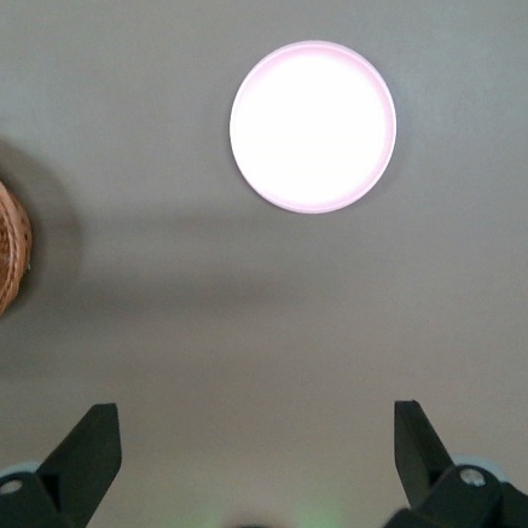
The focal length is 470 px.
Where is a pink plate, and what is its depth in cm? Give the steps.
Position in the image: (313, 111)
Endpoints: (312, 41), (312, 213)
Apparent size = 213 - 41 = 172 px
Actual size ~ 20.1 cm
Depth = focal length * actual size / apparent size = 470 * 20.1 / 172 = 54.9 cm
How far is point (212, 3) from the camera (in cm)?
55.3
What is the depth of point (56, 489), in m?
0.112
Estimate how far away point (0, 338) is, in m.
0.645
